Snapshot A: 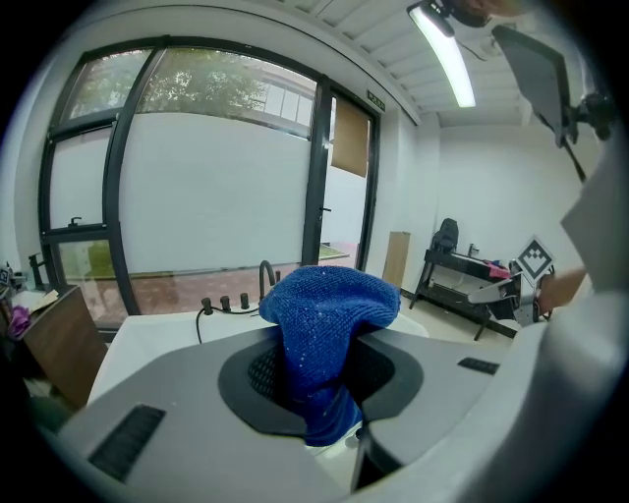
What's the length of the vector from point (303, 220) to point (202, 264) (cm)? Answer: 91.5 centimeters
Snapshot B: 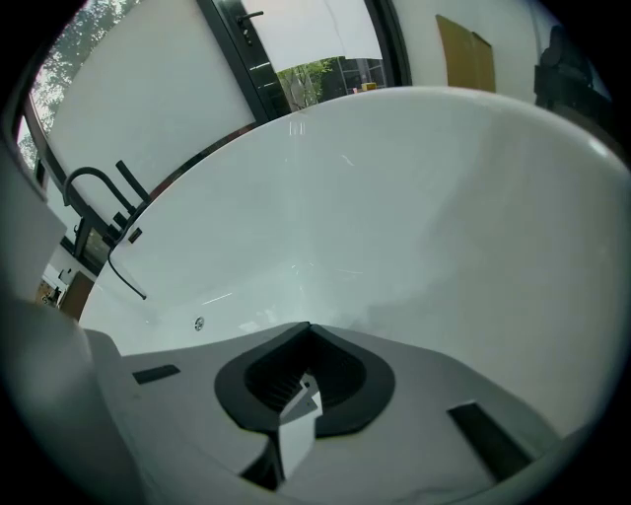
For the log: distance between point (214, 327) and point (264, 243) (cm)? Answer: 43.5 centimeters
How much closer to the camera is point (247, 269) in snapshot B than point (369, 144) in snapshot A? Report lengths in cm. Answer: 98.1 centimeters
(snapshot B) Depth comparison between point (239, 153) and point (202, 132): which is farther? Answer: Point (202, 132)
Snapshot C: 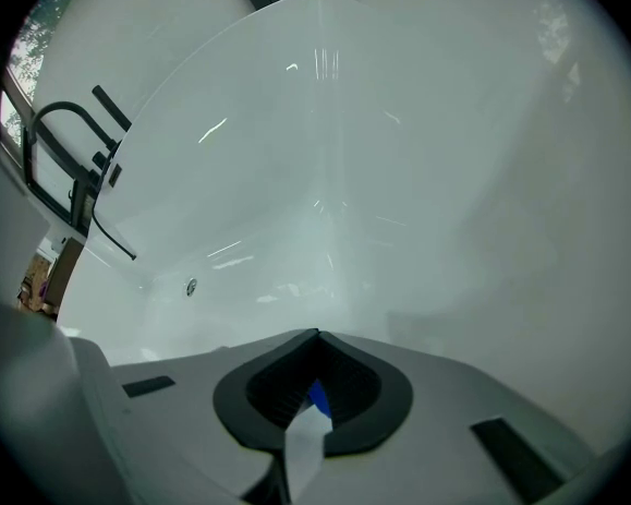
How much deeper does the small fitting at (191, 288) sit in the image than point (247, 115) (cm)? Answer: 26.0 centimeters
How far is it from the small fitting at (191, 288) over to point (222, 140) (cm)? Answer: 50.4 centimeters
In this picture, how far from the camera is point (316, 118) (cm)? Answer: 26.8 centimeters
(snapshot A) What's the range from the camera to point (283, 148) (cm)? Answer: 106.7 centimeters
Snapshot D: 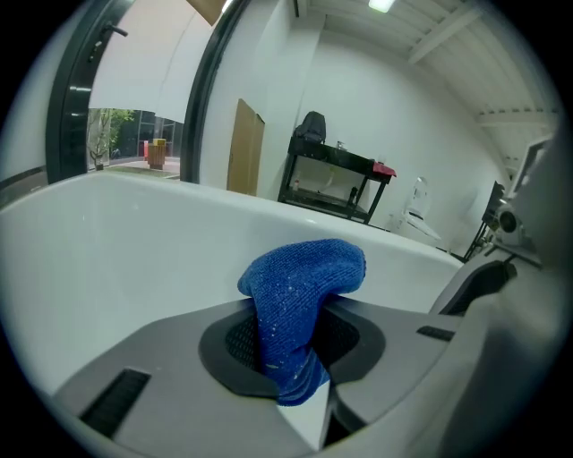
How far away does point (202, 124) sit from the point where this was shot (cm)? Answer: 73.9 centimeters
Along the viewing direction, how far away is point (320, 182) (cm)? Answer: 146.6 centimeters
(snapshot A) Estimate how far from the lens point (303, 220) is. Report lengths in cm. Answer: 134.7 centimeters
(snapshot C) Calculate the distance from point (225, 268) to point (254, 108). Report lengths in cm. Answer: 43.3 centimeters
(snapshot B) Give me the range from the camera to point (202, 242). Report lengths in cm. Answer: 43.8 centimeters
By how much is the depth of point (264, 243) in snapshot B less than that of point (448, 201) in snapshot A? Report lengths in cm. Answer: 103.5 centimeters
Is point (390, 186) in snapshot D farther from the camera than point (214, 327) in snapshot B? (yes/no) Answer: Yes
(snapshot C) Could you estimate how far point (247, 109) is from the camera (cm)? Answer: 25.0 centimeters
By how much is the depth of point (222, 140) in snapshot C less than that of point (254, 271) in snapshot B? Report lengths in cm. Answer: 26.9 centimeters
